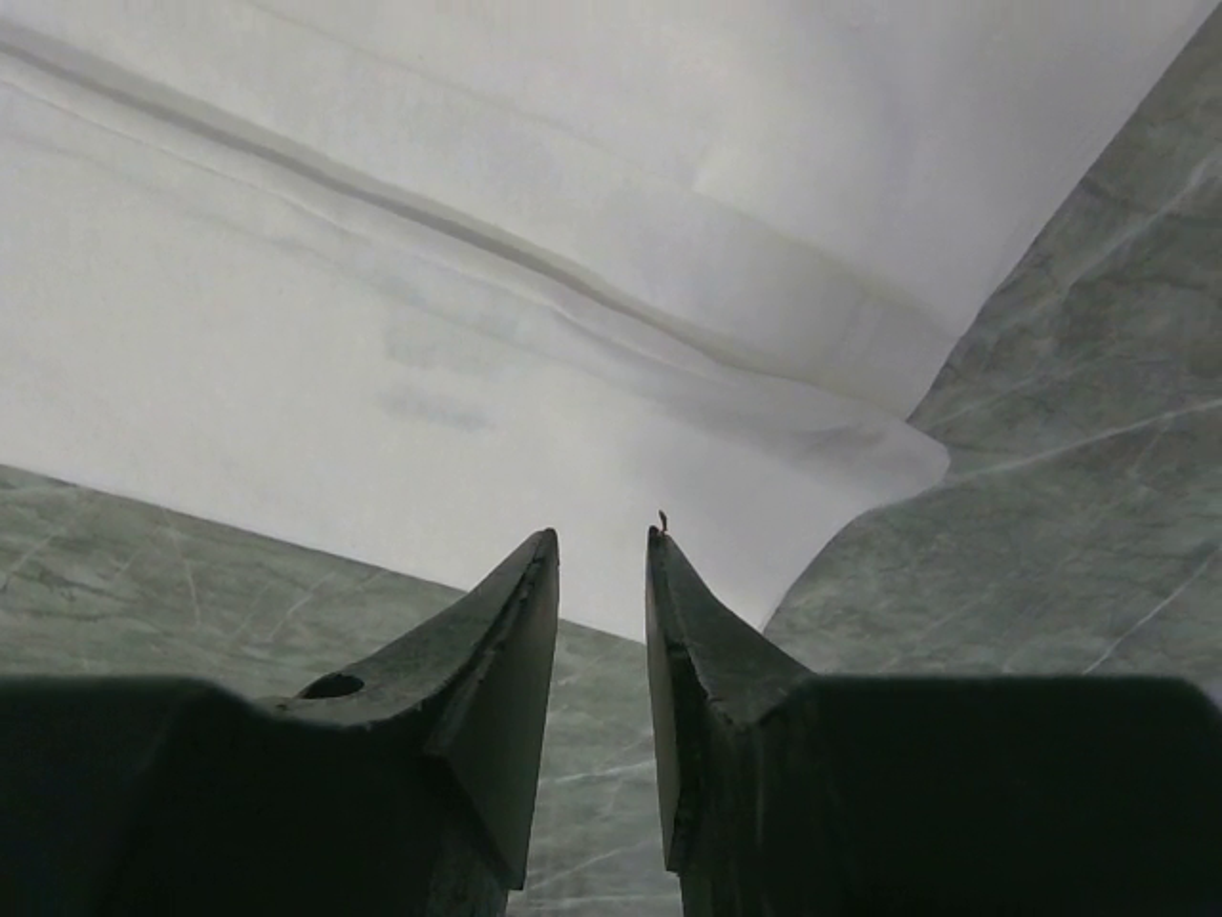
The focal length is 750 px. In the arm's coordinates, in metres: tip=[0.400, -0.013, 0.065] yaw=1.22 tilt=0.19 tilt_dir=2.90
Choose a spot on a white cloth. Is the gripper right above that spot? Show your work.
White cloth: pixel (396, 285)
Spot straight below the gripper: (610, 398)
Offset right in the picture ~ -0.047 m
Offset up in the picture ~ 0.031 m
Picture right, in the arm's axes = (cos(yaw), sin(yaw)) = (cos(1.22), sin(1.22)) = (0.344, 0.939)
Picture up, in the arm's axes = (-sin(yaw), cos(yaw)) = (-0.939, 0.344)
Move = offset right * picture right + offset up * picture up = -0.047 * (0.344, 0.939) + 0.031 * (-0.939, 0.344) = (-0.045, -0.033) m
Goal = tip + move = (0.400, -0.013) + (-0.045, -0.033) = (0.355, -0.046) m
Distance to move = sqrt((-0.045)**2 + (-0.033)**2) = 0.056 m
Lined up (within 0.02 m)? 0.056 >= 0.02, so no
